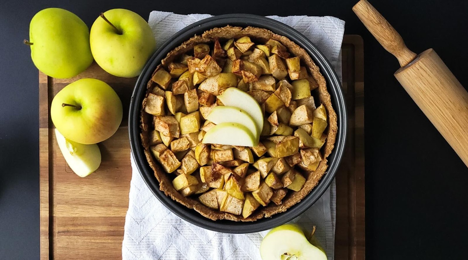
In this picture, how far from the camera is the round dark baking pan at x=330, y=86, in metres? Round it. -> 0.60 m.
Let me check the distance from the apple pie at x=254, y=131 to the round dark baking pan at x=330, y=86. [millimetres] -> 102 mm.
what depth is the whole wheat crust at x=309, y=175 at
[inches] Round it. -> 24 in.
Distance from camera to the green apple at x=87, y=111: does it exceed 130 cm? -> No.
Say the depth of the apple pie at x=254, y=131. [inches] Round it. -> 23 in.
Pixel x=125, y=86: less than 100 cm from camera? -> Yes.
